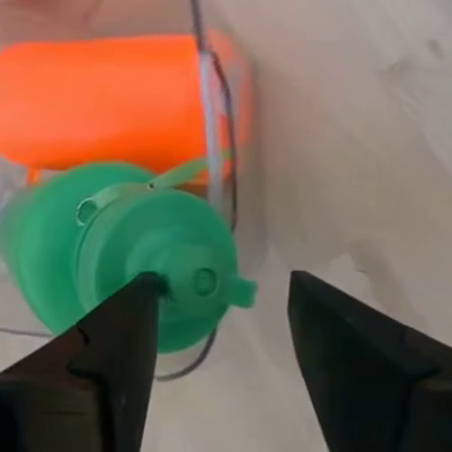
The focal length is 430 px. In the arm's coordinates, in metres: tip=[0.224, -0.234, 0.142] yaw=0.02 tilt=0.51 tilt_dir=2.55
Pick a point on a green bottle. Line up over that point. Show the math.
Green bottle: pixel (107, 262)
Spot straight below the gripper: (222, 288)
Offset right in the picture ≈ -0.027 m
Offset up in the picture ≈ 0.007 m
Picture right, in the arm's axes = (cos(yaw), sin(yaw)) = (cos(0.02), sin(0.02)) = (1.000, 0.020)
Picture up, in the arm's axes = (-sin(yaw), cos(yaw)) = (-0.020, 1.000)
Move = offset right * picture right + offset up * picture up = -0.027 * (1.000, 0.020) + 0.007 * (-0.020, 1.000) = (-0.027, 0.006) m
Goal = tip + move = (0.224, -0.234) + (-0.027, 0.006) = (0.197, -0.228) m
Distance to move = sqrt((-0.027)^2 + 0.006^2) = 0.028 m
Lined up to begin with (within 0.02 m)? 0.028 >= 0.02, so no
